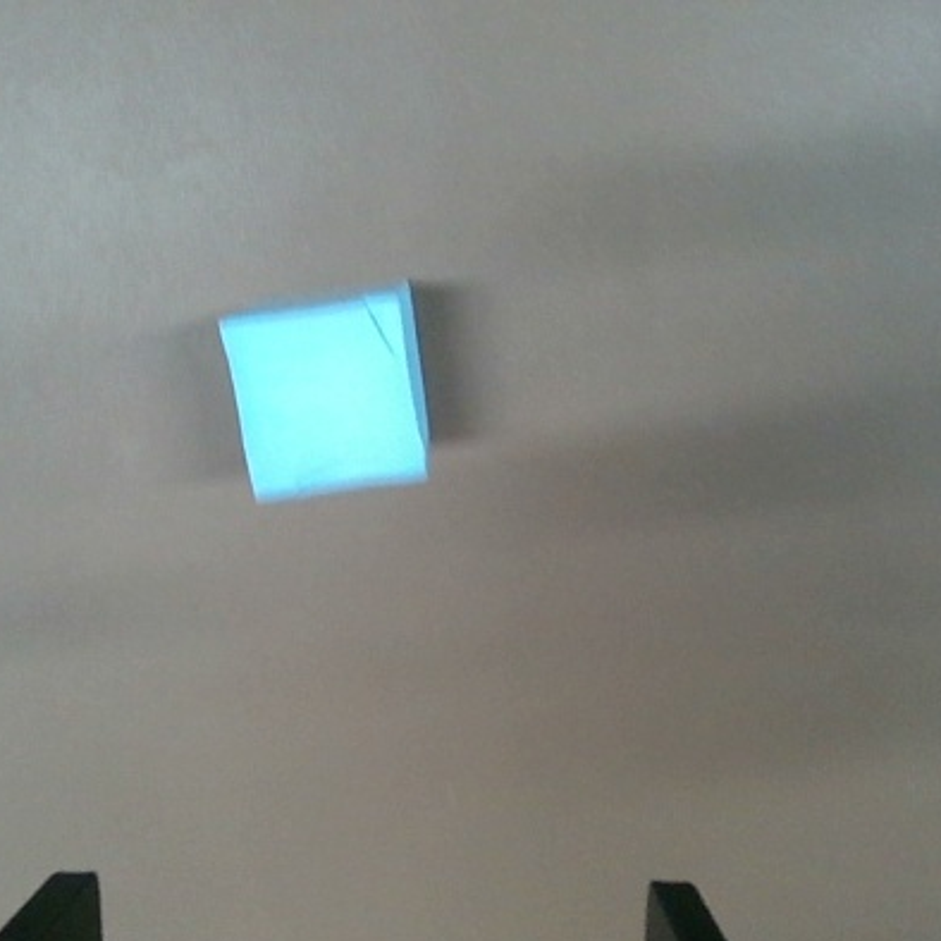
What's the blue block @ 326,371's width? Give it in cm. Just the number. 6.2
